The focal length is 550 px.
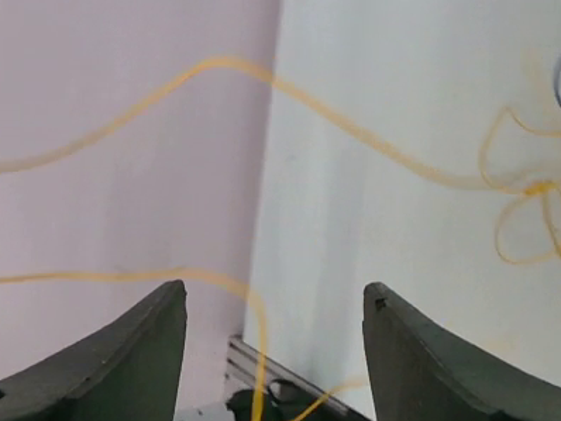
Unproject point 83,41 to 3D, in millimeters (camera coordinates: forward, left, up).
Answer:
(876, 313, 269)

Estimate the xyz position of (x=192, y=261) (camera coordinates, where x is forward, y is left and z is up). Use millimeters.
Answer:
(985, 158, -91)

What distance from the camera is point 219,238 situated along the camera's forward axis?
100.4 cm

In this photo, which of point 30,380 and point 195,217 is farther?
point 195,217

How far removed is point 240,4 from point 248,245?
43.7cm

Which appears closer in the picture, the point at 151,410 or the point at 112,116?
the point at 151,410

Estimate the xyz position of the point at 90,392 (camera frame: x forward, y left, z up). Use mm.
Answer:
(73, 25, -24)

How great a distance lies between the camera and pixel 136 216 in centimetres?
93.3

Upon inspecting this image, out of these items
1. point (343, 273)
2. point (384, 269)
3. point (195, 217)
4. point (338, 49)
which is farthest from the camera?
point (195, 217)

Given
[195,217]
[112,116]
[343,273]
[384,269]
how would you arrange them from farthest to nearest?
[195,217] → [112,116] → [343,273] → [384,269]

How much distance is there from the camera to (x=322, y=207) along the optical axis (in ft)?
2.64

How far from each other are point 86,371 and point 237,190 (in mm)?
934

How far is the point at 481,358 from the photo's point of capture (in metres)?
0.09

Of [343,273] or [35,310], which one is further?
[35,310]

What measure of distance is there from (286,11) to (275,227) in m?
0.38

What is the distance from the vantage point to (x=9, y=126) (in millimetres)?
834

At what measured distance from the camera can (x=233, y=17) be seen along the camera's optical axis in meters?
0.99

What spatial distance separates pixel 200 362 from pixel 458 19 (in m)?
0.72

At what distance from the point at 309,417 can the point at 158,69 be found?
1.988 feet

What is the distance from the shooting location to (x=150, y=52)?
0.93 m

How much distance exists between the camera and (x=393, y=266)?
65.5 centimetres

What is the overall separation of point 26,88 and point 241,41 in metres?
0.38

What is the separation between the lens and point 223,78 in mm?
987
